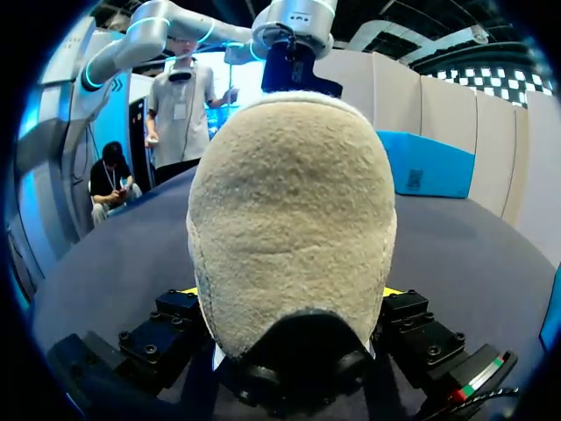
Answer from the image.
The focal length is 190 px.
camera to the surface at [165, 189] distance pls
In mm, please. Tell me briefly. -> 400mm from the camera.
Give an estimate of the distance between the surface at [297, 79] and the surface at [165, 189]. In mm, please. Tell me briefly. -> 415mm or so.
depth from camera for the surface at [414, 274]
In mm, please. Tell me briefly. -> Around 144mm.
I'd like to know the distance between the surface at [426, 252] and the surface at [407, 244]. In mm, please. Tell me briefly. -> Approximately 28mm.
Going by depth from the camera, is the surface at [166, 213] the nearer one relative to the surface at [407, 244]? (yes/no) -> No.
Which one is deeper in the image, the surface at [426, 252] or the surface at [415, 115]? Tell me briefly. -> My answer is the surface at [415, 115].
how far away is the surface at [297, 79] from the camera in this shot
In mm, please. Tell me briefly. -> I'd say 191mm.
Based on this photo, what's the distance between the surface at [414, 274] and the surface at [166, 213] (mm)? Tell me briefly. -> The distance is about 363mm.
